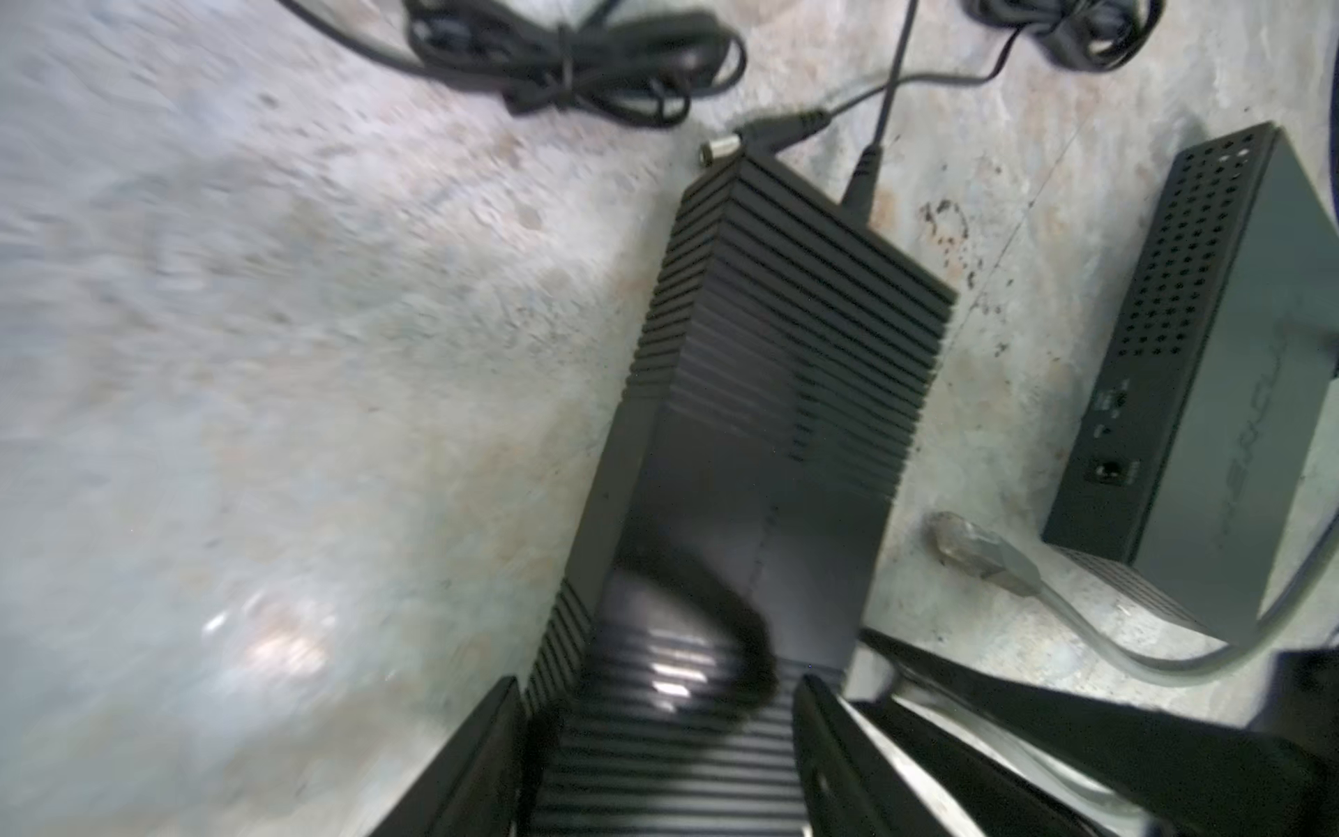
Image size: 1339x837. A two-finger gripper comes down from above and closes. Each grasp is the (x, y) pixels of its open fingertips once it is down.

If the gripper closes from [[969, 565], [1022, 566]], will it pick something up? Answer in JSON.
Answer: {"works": false, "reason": "slips"}

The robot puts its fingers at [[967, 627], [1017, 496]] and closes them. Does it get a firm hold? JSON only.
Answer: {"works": true}

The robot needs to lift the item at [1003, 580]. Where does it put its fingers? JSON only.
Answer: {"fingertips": [[959, 620], [1018, 498]]}

